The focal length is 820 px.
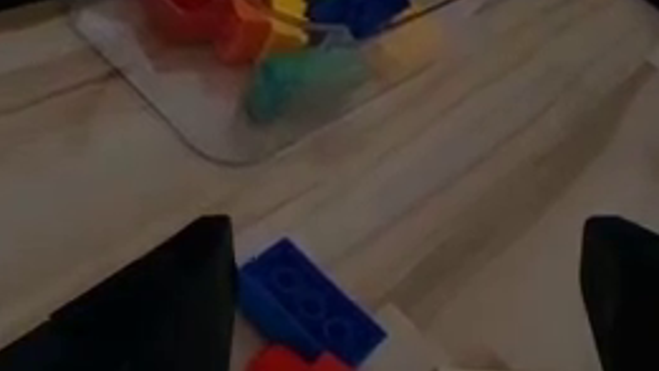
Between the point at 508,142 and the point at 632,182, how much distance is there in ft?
0.331

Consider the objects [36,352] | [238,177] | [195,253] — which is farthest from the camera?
[238,177]

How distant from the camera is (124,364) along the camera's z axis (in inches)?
2.73

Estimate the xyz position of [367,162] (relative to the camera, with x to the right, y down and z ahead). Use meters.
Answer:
(0.022, -0.014, 0.476)

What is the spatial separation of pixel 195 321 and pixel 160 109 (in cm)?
36.2

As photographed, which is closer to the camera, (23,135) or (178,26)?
(23,135)

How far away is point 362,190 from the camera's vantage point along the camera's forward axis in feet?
1.508

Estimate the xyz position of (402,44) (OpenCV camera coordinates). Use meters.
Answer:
(0.051, -0.098, 0.558)

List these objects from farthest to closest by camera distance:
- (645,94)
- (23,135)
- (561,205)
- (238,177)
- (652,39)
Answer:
(652,39), (645,94), (561,205), (238,177), (23,135)

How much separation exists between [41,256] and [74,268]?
0.015m

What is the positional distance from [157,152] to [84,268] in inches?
3.23

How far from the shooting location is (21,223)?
35.9 centimetres

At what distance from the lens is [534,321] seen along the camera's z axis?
443 mm

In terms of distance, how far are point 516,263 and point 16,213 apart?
0.879 feet

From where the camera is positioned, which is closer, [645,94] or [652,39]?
[645,94]

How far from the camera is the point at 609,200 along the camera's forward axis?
0.548m

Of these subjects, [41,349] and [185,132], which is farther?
[185,132]

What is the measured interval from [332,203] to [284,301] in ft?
0.313

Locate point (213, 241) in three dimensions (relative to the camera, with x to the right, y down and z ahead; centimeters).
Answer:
(-1.4, 0.6, 9.9)

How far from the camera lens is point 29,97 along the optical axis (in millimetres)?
408

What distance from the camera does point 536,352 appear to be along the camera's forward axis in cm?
43.0

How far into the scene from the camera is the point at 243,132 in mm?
448

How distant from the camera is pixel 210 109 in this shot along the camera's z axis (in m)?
0.451
